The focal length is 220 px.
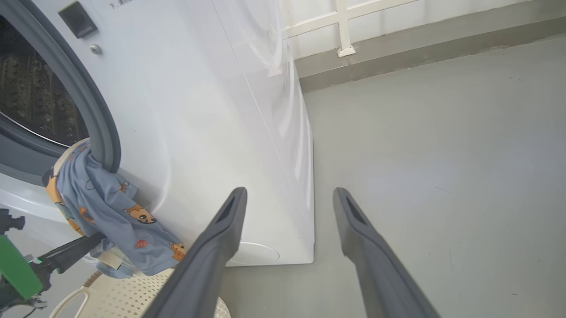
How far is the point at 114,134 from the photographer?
0.22m

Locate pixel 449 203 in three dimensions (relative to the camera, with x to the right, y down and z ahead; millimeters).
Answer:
(302, 83, 385)

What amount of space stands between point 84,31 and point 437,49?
0.87m

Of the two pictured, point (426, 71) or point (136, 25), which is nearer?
point (136, 25)

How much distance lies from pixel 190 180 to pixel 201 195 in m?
0.03

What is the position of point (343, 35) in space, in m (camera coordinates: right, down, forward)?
(0.215, -0.430, 0.758)

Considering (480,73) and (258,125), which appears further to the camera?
(480,73)

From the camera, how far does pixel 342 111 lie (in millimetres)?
680

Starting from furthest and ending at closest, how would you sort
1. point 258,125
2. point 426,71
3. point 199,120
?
point 426,71, point 258,125, point 199,120

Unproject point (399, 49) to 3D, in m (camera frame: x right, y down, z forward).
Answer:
(0.393, -0.364, 0.715)

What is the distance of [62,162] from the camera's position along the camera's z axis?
259 mm

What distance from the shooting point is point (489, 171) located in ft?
1.31

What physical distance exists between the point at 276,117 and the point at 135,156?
0.17 m

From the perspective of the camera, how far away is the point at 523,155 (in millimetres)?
394

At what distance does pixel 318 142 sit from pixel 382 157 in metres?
0.17

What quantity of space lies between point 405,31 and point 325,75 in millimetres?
362

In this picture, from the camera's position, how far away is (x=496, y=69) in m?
0.59

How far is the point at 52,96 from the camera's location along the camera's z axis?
0.43 m

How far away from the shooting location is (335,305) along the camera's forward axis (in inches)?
12.93

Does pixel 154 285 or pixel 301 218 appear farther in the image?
pixel 154 285

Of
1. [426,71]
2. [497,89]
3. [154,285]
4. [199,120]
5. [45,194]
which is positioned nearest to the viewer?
[199,120]

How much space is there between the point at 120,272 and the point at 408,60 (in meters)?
0.91

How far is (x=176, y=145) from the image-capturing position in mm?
199
